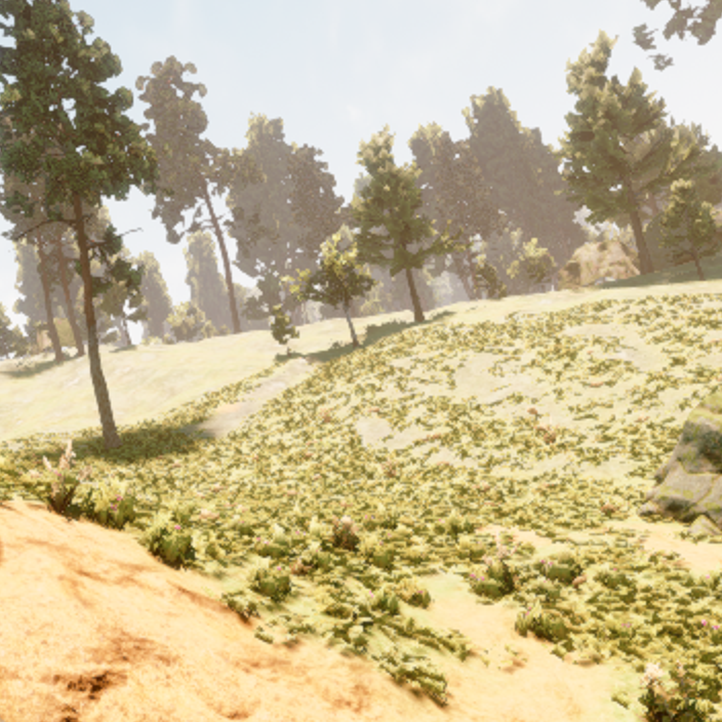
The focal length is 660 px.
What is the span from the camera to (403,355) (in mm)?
33928

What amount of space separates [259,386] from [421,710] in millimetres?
29599

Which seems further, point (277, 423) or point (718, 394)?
point (277, 423)

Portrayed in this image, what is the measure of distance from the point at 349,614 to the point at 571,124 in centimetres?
4752

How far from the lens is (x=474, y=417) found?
25597 mm

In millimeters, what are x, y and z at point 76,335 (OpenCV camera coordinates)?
(-26920, -2367, 59129)

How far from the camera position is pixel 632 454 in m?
20.6

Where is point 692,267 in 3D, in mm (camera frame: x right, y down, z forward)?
(21442, -5878, 47823)

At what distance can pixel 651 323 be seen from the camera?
3221 centimetres

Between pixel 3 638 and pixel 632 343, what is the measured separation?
29446mm

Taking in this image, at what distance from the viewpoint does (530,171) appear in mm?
82891

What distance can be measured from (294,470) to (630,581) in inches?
566

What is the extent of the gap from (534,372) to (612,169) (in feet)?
84.3

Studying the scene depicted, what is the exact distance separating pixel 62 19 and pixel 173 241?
44.7 metres

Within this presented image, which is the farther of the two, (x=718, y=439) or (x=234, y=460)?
(x=234, y=460)

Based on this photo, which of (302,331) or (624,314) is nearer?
(624,314)

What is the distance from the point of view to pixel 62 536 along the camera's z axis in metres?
6.89

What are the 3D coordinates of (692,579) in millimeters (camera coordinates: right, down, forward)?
(5211, 3556, 11120)

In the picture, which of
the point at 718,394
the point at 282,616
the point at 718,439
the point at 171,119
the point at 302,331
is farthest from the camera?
the point at 171,119

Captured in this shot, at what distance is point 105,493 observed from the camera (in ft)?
28.8

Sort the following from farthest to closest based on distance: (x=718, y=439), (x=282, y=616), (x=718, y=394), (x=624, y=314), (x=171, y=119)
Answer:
(x=171, y=119) > (x=624, y=314) > (x=718, y=394) > (x=718, y=439) > (x=282, y=616)

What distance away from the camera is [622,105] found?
162ft

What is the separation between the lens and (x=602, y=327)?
32.9 meters
